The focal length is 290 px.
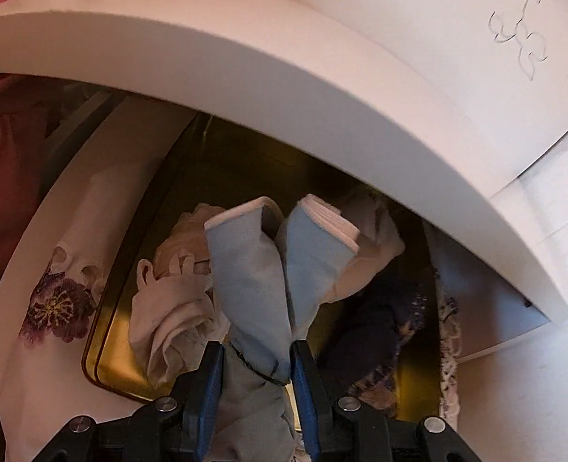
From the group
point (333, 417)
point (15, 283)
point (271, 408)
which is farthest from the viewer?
point (15, 283)

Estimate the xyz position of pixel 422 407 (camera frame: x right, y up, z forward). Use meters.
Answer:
(0.142, -0.167, 0.221)

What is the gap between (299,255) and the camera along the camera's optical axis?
10.3 cm

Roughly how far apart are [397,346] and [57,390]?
0.845ft

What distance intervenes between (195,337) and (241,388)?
0.062 metres

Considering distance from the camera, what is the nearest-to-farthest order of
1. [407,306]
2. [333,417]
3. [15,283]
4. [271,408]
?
1. [333,417]
2. [271,408]
3. [15,283]
4. [407,306]

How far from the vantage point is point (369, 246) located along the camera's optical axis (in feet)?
0.795

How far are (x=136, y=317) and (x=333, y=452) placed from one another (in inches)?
5.01

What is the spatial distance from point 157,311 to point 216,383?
71 millimetres

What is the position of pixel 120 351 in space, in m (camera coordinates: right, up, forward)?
(-0.110, -0.080, 0.160)

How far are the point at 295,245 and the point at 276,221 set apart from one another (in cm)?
1.2

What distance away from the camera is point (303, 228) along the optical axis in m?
0.102

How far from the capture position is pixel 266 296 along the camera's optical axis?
0.096 metres

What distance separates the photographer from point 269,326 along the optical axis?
3.80 inches

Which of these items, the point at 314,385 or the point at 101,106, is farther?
the point at 101,106

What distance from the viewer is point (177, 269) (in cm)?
15.5

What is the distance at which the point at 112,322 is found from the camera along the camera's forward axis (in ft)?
0.542

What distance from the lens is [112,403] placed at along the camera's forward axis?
0.136 metres

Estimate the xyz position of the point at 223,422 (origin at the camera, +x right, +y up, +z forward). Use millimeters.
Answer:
(-21, -69, 87)

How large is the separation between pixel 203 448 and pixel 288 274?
2.57 inches

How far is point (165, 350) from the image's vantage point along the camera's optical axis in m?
0.135

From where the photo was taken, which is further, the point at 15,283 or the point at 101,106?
the point at 101,106

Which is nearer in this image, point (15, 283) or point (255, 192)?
point (15, 283)
